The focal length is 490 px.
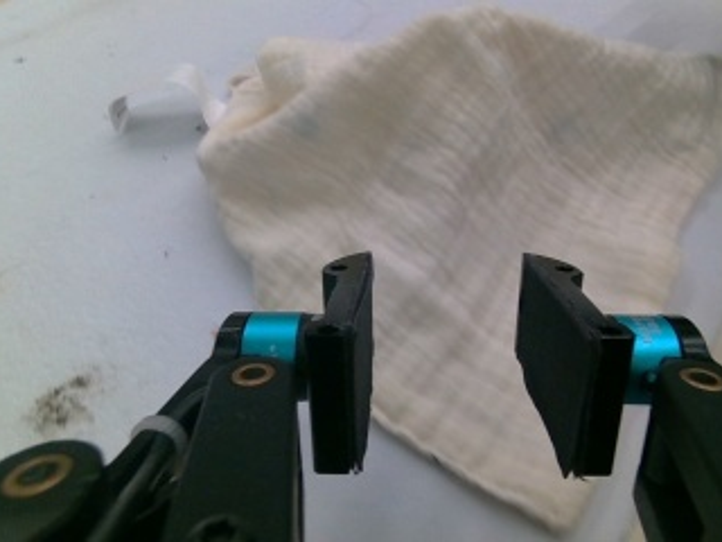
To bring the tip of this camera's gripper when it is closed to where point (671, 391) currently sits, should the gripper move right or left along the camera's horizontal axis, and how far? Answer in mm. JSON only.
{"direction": "right", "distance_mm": 23}

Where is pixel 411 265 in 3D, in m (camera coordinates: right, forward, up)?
(0.021, 0.196, 0.002)

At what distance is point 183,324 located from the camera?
19.6cm

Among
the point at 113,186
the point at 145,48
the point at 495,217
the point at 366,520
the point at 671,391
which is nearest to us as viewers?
the point at 671,391

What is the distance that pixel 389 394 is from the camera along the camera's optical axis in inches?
6.74

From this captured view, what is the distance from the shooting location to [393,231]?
0.204 m

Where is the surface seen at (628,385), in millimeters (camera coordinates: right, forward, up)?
(42, 73, -18)

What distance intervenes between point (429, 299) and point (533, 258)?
85 mm

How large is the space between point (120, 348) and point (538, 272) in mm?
160

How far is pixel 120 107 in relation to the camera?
290 millimetres

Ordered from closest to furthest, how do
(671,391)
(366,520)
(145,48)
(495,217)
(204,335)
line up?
1. (671,391)
2. (366,520)
3. (204,335)
4. (495,217)
5. (145,48)

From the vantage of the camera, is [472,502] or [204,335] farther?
[204,335]

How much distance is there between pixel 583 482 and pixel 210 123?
23.9 centimetres

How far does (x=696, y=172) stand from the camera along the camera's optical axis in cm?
22.8

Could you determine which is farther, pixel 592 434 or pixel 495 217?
pixel 495 217

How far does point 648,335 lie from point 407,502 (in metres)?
0.101

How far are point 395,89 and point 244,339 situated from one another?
6.14 inches

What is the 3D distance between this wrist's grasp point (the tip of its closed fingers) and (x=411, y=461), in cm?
7.0

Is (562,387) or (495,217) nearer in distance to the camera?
(562,387)

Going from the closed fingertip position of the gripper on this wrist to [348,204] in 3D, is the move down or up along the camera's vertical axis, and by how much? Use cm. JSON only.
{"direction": "up", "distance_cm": 3.6}

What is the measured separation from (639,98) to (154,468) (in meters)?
0.273

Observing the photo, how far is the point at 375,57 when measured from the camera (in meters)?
0.202

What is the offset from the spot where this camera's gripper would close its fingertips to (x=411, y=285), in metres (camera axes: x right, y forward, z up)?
(0.002, 0.080, 0.002)

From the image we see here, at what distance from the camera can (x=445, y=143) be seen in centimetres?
20.8

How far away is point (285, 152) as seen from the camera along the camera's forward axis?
0.209 meters

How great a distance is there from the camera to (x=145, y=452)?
0.065m

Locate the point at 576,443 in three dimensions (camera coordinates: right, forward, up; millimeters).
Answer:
(35, 76, -28)
